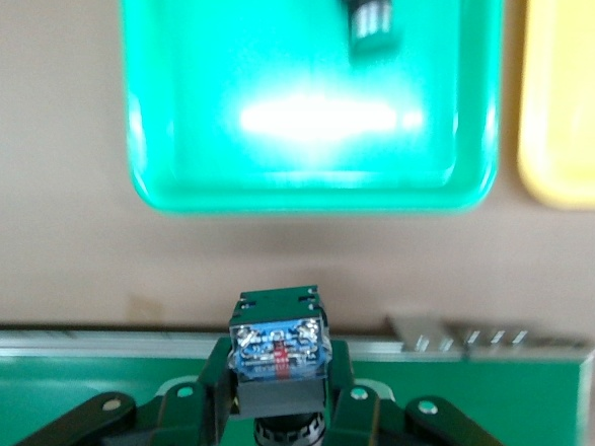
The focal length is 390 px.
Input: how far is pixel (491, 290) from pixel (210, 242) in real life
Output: about 218mm
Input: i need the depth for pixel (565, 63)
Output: about 271mm
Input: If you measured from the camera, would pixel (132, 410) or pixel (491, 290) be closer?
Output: pixel (132, 410)
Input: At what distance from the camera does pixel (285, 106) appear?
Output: about 288mm
